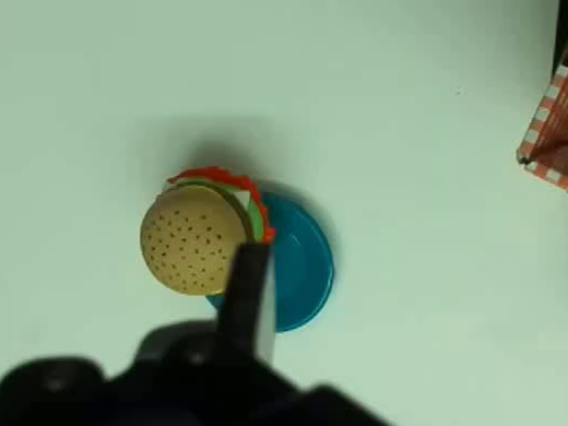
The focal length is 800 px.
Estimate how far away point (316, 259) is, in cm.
52.3
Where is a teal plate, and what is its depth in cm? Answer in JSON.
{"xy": [306, 271], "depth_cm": 52.9}
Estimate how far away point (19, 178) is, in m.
0.572
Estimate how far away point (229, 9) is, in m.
0.502
